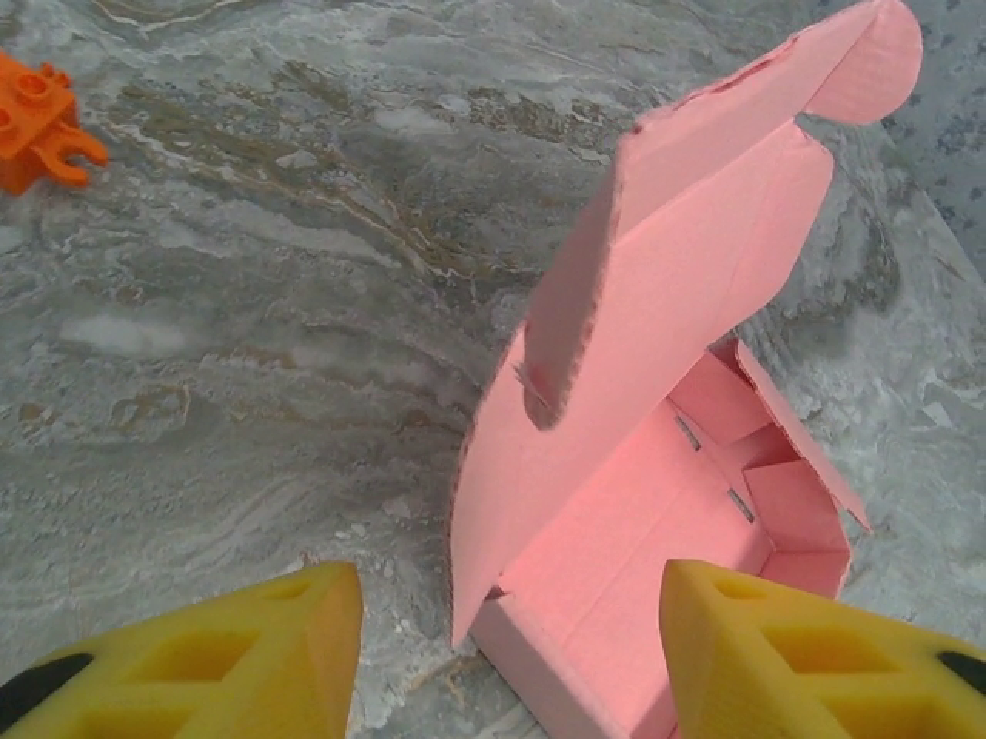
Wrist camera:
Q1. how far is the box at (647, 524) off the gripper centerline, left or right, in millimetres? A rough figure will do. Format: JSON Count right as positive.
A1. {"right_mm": 62}

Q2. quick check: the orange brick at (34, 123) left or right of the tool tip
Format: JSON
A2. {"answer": "left"}

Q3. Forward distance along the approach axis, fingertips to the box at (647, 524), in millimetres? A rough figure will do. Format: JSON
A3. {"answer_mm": 142}

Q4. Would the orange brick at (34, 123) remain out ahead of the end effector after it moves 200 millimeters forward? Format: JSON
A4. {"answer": false}

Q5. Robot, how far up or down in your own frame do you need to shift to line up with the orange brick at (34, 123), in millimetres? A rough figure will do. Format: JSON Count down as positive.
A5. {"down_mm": -61}

